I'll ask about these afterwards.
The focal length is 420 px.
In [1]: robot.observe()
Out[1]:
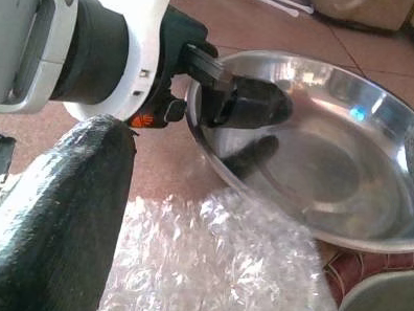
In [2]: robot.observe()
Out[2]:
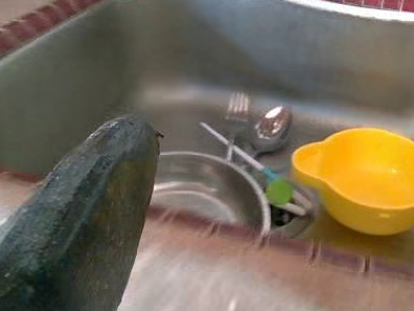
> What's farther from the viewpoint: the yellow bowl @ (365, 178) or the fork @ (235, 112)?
The fork
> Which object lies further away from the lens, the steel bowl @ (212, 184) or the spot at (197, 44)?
The spot at (197, 44)
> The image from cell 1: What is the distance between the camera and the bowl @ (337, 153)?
27.4 cm
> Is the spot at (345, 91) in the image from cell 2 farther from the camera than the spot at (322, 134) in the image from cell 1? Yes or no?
Yes
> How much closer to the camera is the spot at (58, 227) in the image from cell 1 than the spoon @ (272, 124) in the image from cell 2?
39.9 cm
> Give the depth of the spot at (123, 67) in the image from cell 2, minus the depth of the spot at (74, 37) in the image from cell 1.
30.0 cm
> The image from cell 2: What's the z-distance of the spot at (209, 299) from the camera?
11.3 cm
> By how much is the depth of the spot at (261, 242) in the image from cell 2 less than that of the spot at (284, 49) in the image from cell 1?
23.9 cm
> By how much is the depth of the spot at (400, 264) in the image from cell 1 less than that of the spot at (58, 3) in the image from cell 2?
14.1 cm
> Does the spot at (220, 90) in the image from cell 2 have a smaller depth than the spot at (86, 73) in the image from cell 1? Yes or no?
No
